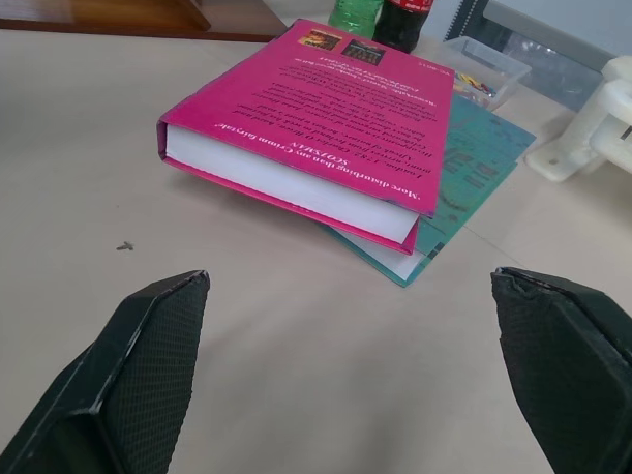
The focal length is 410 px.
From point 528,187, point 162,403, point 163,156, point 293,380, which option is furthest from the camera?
point 528,187

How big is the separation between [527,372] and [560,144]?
44.7cm

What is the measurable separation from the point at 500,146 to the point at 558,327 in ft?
1.078

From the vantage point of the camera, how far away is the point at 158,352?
0.233 ft

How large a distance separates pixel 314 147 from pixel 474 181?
14.5cm

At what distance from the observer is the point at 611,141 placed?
33.0 centimetres

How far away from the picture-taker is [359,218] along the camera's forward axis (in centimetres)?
23.3

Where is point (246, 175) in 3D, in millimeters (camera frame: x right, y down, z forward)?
(-40, -35, 232)

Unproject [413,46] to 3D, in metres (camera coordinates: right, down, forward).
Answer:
(0.120, -0.237, 0.506)

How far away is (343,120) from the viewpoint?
261 millimetres

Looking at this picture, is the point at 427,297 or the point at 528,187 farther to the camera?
the point at 528,187

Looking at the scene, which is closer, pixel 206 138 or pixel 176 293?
pixel 176 293

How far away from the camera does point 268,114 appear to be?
9.70 inches

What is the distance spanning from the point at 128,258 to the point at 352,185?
12.6cm

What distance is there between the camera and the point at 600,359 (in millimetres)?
62

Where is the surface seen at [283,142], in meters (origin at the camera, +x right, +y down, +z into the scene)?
(-0.018, -0.053, 0.229)

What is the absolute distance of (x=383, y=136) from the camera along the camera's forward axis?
25.8 centimetres

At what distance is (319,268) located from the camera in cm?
25.0

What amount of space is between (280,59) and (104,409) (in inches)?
11.73

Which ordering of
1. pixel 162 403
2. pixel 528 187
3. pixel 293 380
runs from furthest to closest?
1. pixel 528 187
2. pixel 293 380
3. pixel 162 403

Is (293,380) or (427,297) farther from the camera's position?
(427,297)

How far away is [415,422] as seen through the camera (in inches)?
7.27

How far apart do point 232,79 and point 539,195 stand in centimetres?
29.7
